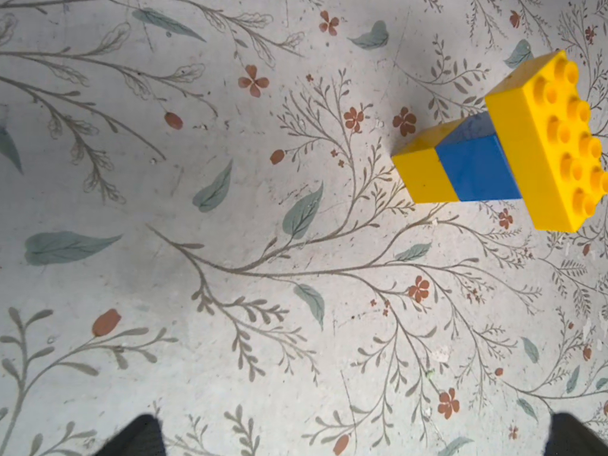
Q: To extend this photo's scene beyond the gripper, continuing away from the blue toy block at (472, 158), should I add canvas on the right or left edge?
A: Left
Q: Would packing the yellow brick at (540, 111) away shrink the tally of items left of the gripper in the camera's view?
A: No
